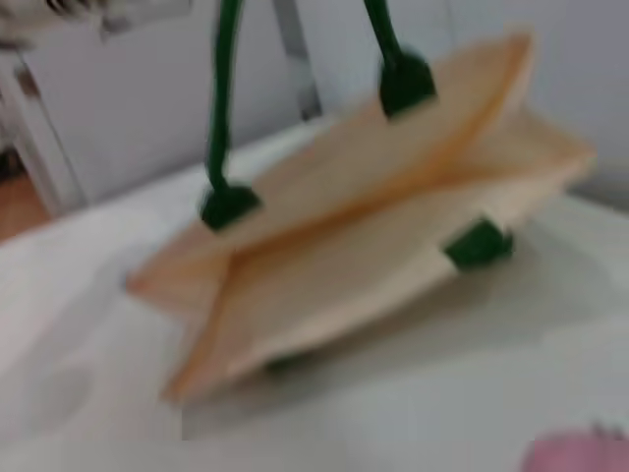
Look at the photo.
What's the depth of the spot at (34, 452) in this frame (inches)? 19.4in
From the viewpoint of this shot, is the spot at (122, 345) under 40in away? yes
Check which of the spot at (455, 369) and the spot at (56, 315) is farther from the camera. the spot at (56, 315)
